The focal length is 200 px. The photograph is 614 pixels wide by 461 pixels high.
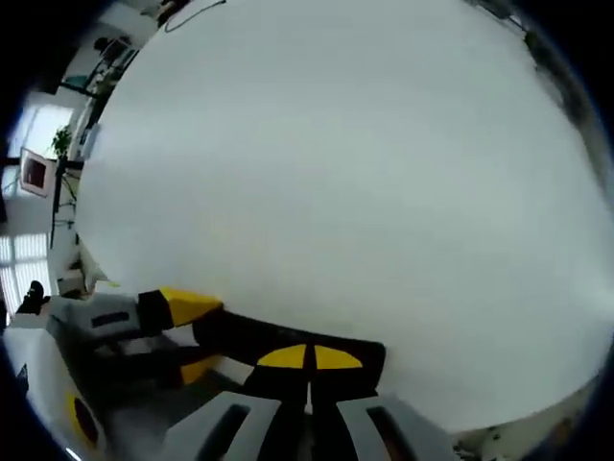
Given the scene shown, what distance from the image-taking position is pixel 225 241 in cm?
14.5

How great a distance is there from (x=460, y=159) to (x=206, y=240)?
7.93 inches

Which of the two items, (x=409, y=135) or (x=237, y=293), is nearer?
(x=409, y=135)

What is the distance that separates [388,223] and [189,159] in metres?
0.176

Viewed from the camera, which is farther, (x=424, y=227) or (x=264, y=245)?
(x=264, y=245)

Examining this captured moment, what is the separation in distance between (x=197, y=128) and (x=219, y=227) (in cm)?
10.7

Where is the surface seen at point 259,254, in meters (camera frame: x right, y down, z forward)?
(-0.034, 0.005, 0.139)

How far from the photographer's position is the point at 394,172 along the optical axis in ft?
0.376

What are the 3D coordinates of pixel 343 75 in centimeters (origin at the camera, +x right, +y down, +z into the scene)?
(2.9, -13.7, 11.6)

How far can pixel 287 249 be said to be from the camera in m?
0.134

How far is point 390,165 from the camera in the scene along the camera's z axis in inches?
4.52

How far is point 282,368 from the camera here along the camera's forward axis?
78 millimetres

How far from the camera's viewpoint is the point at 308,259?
13.1 cm

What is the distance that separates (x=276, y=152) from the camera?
0.132 metres

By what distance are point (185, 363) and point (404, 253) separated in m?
0.166

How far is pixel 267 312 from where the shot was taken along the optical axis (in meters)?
0.139

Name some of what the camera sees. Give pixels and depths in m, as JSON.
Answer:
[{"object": "remote control", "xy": [288, 341], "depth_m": 0.125}]
